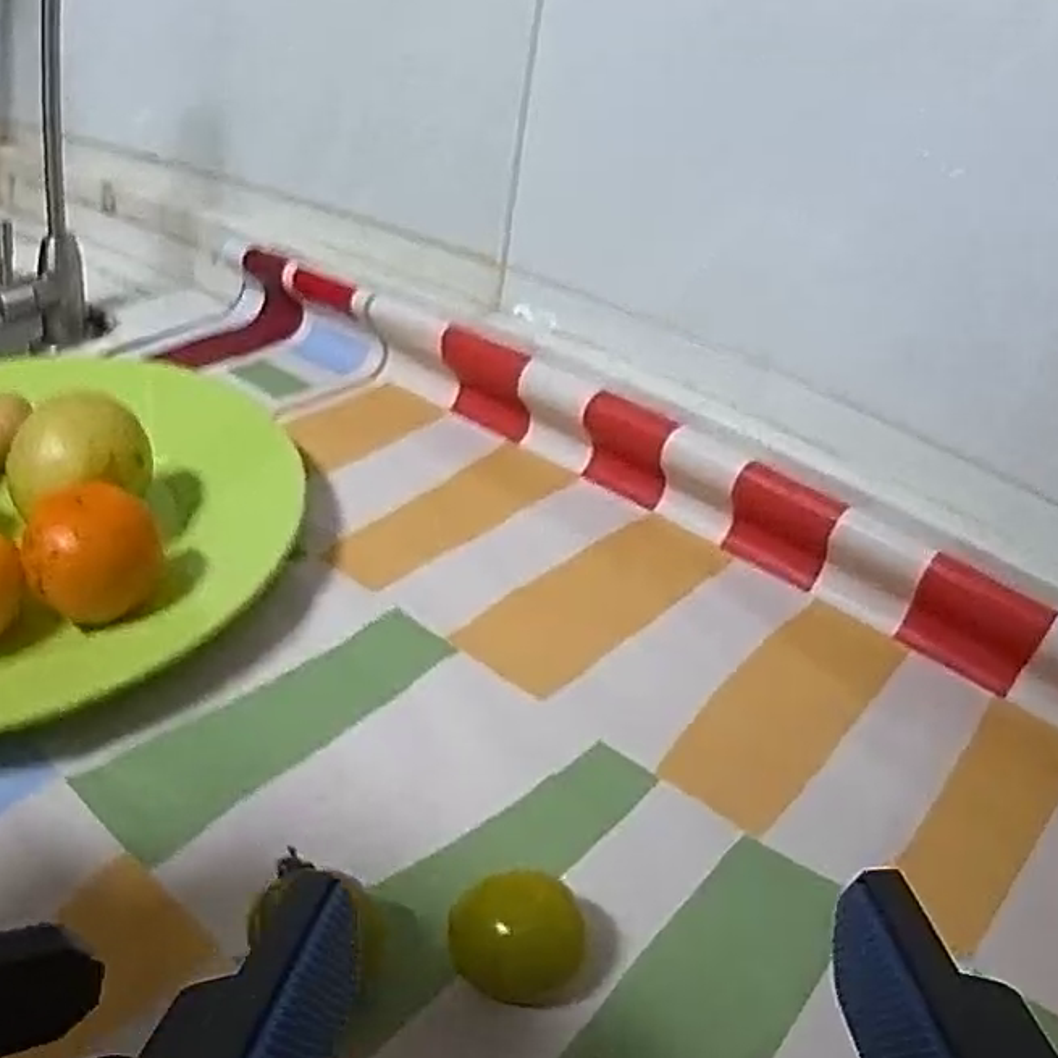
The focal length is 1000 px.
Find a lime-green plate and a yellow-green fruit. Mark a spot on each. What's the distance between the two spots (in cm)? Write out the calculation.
Lime-green plate: pixel (226, 475), depth ≈ 32.6 cm
Yellow-green fruit: pixel (514, 926), depth ≈ 19.6 cm
Difference across the image ≈ 15.8 cm
Depth difference = 32.6 - 19.6 = 13.0 cm
Distance = sqrt(difference across the image^2 + depth difference^2) = sqrt(15.8^2 + 13.0^2) = 20.5 cm
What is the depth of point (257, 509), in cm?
30.7
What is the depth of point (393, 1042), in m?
0.192
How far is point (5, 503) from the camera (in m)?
0.306
